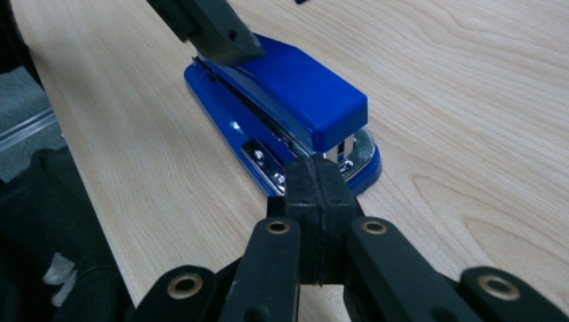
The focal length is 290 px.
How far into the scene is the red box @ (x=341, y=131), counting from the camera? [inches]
not in view
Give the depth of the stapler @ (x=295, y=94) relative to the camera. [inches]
4.1 inches
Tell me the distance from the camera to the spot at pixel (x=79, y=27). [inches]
10.2 inches
